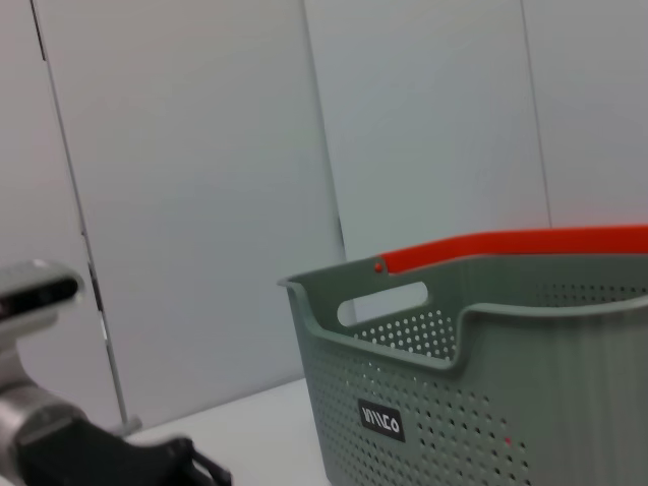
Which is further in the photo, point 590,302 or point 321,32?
point 321,32

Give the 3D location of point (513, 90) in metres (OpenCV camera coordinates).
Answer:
(0.189, -0.152, 0.619)

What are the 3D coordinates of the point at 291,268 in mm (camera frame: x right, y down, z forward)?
(-49, 39, 923)

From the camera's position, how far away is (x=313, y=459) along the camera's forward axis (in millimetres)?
639

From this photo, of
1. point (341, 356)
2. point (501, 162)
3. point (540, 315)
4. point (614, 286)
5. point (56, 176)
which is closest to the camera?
point (540, 315)

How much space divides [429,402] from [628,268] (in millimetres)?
254

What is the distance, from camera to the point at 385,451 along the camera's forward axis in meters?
0.442

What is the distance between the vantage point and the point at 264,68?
35.70 inches

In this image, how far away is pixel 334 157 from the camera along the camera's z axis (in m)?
0.935

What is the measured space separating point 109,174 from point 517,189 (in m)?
0.515

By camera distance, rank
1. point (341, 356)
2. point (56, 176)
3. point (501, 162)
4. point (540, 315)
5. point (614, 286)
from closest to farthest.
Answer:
point (540, 315), point (341, 356), point (614, 286), point (501, 162), point (56, 176)

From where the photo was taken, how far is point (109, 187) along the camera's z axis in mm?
818

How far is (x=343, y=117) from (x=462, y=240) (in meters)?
0.314

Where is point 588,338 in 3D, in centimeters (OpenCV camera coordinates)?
(12.0, 4.3, 28.1)

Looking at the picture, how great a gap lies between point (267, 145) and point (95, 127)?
234 millimetres

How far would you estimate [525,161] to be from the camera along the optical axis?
2.047ft

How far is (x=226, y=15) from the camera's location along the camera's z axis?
88.2 cm

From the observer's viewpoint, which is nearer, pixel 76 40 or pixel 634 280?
pixel 634 280

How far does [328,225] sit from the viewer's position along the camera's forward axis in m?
0.950

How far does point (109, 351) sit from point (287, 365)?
0.828ft

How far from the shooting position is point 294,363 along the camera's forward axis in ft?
3.029

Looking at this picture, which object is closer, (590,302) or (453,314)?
(590,302)

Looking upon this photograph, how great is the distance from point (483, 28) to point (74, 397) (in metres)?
0.657
